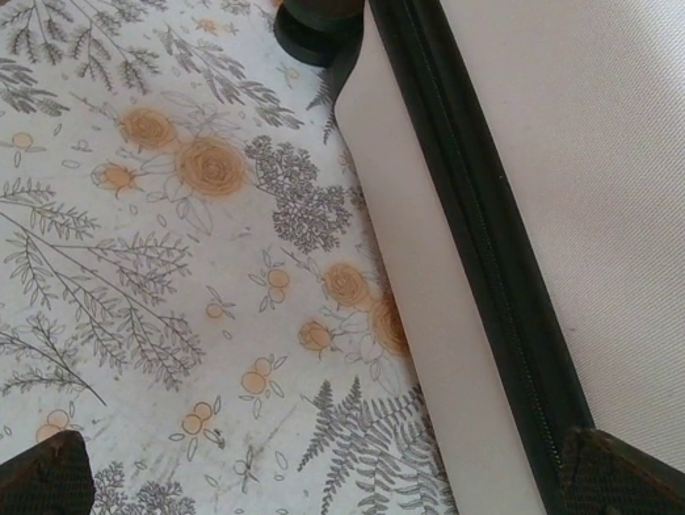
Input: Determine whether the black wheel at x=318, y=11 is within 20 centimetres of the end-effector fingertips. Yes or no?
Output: no
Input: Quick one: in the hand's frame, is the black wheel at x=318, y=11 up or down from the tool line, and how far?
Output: up: 8.1 centimetres
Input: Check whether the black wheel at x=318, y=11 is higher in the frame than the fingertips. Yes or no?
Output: yes
